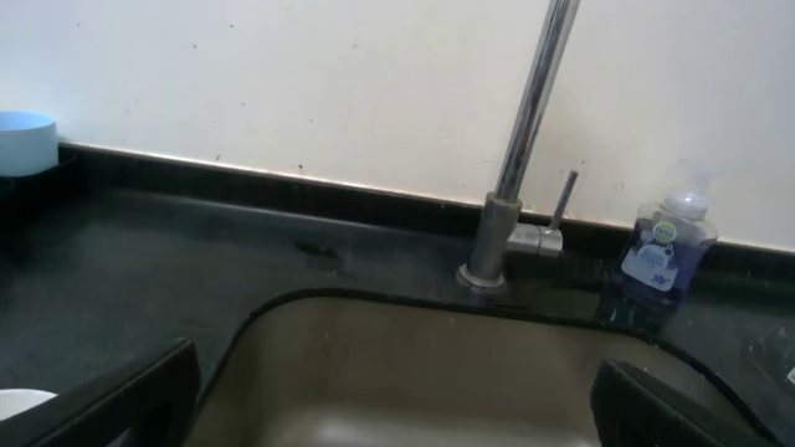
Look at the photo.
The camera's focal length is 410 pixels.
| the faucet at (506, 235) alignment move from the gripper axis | 10.4 centimeters to the right; 12.2 centimeters down. |
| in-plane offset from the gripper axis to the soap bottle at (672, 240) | 28.8 centimeters to the right; 13.9 centimeters down. |
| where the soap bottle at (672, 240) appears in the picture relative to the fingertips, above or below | Above. |
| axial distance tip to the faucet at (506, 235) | 28.5 centimeters. |
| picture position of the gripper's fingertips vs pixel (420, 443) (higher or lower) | Higher. |
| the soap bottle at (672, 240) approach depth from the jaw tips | 30.7 centimeters. |
